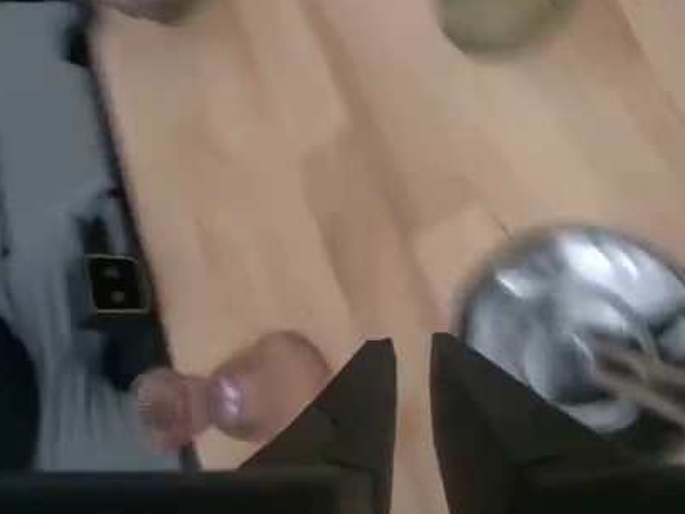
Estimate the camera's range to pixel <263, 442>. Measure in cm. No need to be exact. The range from the camera to pixel <263, 442> is 30 cm.
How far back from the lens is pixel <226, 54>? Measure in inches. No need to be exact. Along the camera's viewing axis, pixel <226, 54> is 15 in out.
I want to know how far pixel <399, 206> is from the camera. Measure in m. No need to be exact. The distance from the camera to pixel <399, 206> is 0.29 m.
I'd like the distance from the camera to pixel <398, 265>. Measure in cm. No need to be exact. From where the picture was taken, pixel <398, 265> is about 29 cm away.
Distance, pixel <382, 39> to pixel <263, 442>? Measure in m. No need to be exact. From pixel <382, 39> to pixel <263, 442> it is 0.23 m.
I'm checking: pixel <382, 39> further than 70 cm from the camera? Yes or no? No
